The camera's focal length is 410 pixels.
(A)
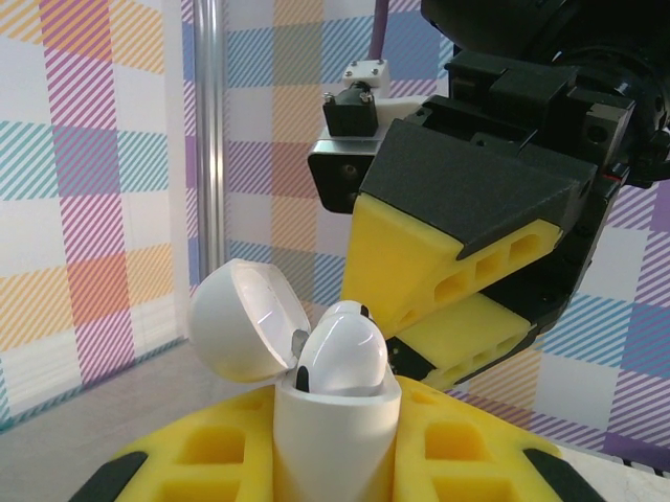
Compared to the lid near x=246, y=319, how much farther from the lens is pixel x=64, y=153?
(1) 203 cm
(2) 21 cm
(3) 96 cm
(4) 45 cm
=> 4
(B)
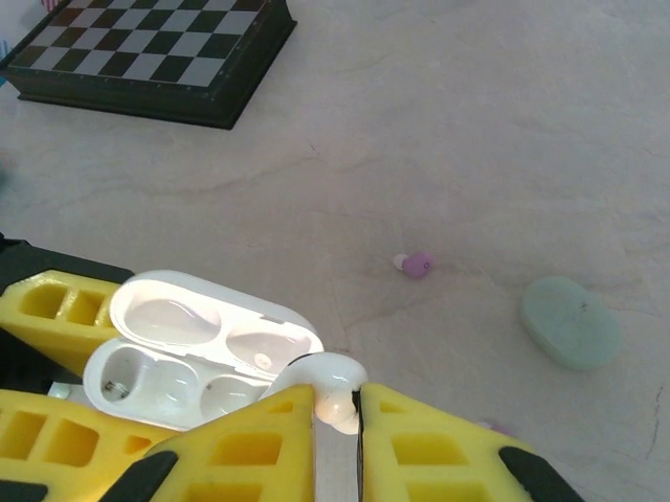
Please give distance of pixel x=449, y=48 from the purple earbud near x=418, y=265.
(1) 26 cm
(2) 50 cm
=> 1
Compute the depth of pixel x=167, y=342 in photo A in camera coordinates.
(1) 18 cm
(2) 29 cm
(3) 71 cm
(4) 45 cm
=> 3
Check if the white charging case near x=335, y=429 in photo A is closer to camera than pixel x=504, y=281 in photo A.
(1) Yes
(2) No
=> 1
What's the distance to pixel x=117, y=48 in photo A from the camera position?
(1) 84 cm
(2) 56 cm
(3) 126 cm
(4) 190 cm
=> 2
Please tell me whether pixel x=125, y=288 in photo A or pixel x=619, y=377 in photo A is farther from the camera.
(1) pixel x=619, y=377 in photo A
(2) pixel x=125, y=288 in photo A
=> 2
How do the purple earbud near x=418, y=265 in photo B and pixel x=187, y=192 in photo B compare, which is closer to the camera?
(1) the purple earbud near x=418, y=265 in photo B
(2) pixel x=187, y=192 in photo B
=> 1
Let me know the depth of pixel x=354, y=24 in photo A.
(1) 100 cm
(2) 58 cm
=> 2
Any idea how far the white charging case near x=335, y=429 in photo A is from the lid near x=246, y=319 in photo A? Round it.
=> 2 cm.
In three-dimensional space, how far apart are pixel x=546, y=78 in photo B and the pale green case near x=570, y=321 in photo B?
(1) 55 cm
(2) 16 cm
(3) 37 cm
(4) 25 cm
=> 4
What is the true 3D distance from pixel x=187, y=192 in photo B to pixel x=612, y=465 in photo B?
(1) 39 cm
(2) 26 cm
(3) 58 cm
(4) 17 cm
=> 1
